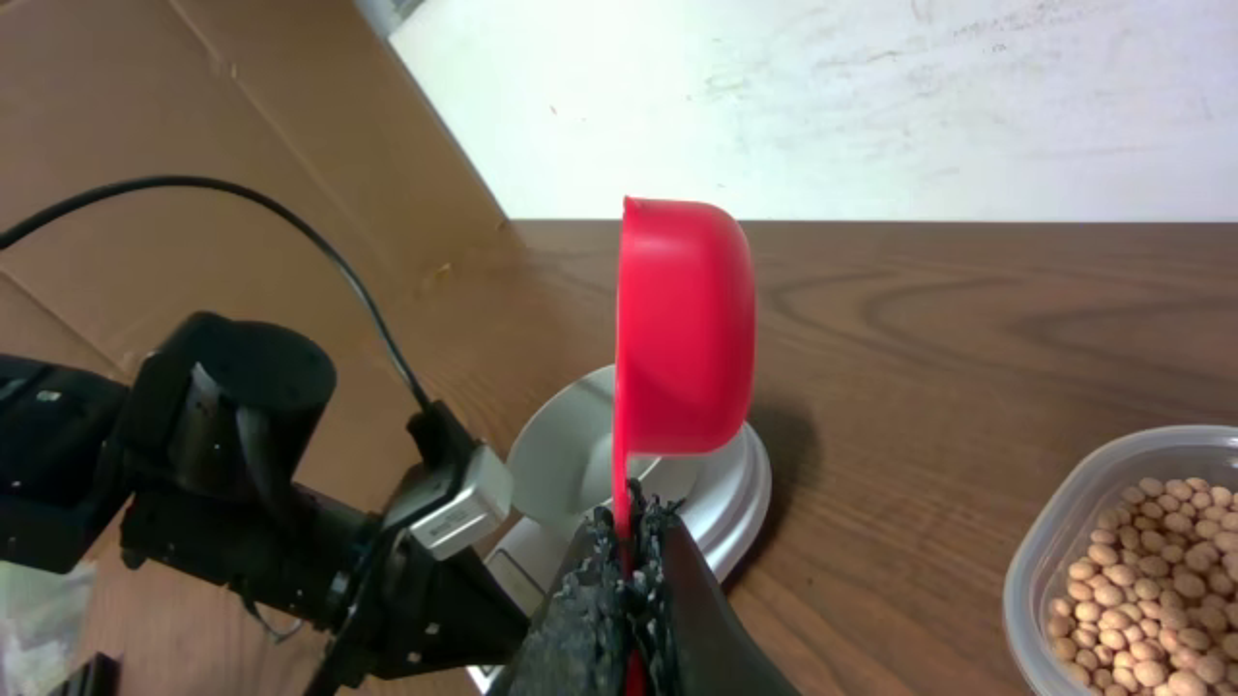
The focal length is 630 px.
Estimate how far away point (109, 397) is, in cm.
29.4
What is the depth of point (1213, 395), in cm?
29.0
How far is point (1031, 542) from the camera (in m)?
0.208
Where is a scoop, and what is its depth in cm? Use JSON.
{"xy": [681, 323], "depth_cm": 9.6}
